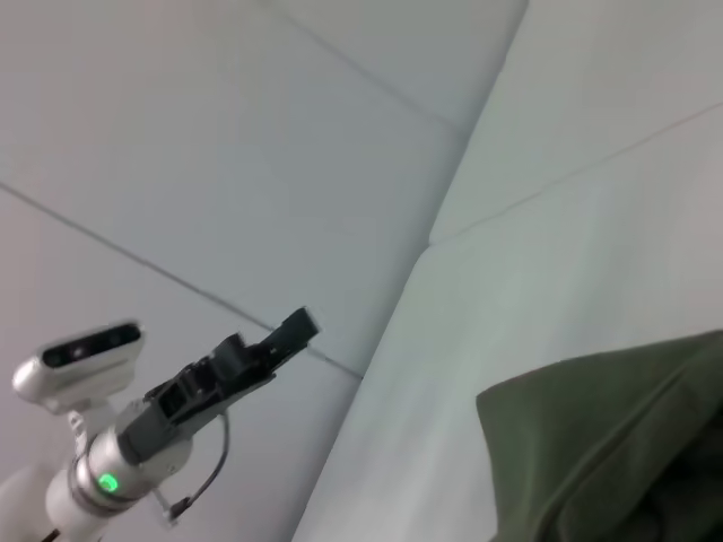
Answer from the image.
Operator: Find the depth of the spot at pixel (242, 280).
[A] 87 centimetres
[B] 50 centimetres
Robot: A
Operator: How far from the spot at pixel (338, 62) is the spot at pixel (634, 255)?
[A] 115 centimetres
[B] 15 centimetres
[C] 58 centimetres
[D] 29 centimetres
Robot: C
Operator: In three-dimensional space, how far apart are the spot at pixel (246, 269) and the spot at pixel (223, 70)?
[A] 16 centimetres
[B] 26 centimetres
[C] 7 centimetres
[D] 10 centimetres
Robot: B
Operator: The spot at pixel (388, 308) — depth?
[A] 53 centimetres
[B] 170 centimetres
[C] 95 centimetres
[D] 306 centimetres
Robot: C
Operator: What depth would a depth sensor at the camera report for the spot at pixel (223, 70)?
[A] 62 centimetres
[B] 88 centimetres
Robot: B
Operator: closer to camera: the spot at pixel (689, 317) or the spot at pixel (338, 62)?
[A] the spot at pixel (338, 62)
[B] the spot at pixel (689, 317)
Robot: B
